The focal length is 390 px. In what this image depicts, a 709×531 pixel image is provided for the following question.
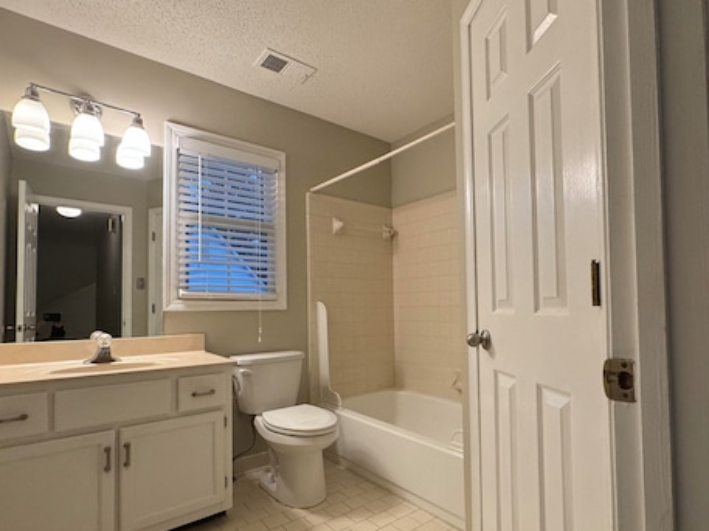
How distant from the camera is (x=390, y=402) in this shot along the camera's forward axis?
2.91 m

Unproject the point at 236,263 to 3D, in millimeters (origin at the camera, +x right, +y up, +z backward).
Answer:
(-725, -1, -2567)

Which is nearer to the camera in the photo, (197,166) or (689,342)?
(689,342)

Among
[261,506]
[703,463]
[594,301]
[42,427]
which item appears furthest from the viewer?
[261,506]

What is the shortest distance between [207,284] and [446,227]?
5.37ft

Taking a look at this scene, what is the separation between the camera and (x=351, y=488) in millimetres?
2125

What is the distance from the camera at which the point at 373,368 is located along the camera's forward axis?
9.77 feet

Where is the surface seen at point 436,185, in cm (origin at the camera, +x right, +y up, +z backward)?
(64, 59, -290)

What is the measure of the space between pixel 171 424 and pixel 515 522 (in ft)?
4.83

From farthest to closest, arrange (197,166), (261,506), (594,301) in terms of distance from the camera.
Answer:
(197,166) → (261,506) → (594,301)

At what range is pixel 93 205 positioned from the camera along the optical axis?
88.7 inches

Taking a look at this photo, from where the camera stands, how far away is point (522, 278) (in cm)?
99

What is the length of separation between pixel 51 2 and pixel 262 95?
104 cm

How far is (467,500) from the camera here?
137cm

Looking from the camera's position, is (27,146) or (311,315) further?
(311,315)

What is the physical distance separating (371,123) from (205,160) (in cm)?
124

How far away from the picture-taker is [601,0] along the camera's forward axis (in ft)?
1.98

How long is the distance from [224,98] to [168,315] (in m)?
1.38

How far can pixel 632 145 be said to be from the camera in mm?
531

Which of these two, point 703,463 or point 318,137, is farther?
point 318,137

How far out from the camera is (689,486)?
44cm

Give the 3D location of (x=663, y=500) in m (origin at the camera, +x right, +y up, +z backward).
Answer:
(0.42, -0.32, -0.45)

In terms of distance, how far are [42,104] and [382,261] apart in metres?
2.16
